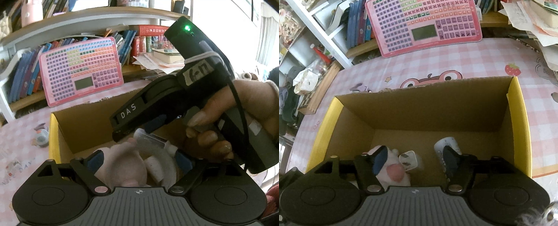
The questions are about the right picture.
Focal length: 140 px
depth gap pixel (358,29) vs the white plug adapter @ (409,160) - 26 centimeters.
the pink keyboard toy @ (425,22) depth - 33 centimeters.
true distance pixel (450,31) to pixel (306,43) - 92 centimeters.
pixel (356,164) ↔ the pink keyboard toy @ (425,22) distance - 38 centimeters.
pixel (450,31) depth (from camera) - 32 centimeters.
pixel (356,164) vs pixel (306,43) nearer camera - Pixel (356,164).
distance pixel (352,134) to the white plug adapter @ (409,160) - 11 centimeters.
pixel (460,121) / pixel (358,29) distance - 53 centimeters.
